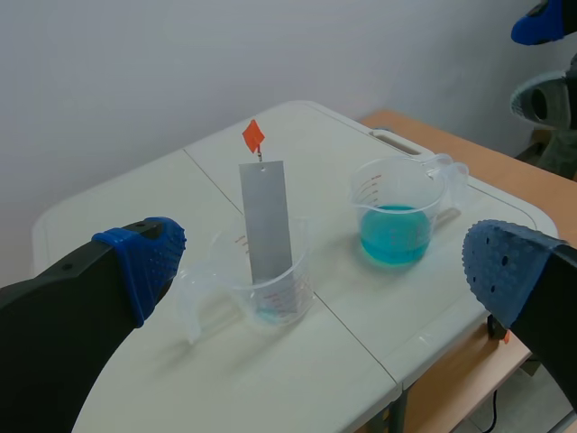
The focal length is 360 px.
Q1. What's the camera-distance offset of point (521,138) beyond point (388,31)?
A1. 85 cm

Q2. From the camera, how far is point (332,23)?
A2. 85 cm

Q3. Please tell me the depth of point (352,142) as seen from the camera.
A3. 56 cm

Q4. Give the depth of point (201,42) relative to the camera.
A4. 72 cm

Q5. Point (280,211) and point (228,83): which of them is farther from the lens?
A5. point (228,83)

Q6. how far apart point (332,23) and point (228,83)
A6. 30 cm

